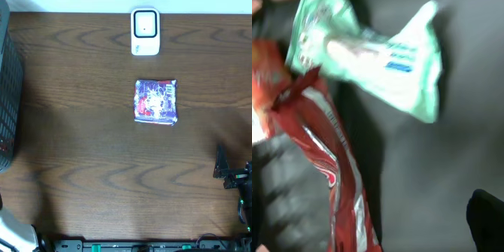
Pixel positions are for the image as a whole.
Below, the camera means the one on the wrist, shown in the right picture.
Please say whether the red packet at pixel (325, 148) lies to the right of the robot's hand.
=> no
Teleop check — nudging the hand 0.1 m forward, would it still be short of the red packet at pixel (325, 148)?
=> no
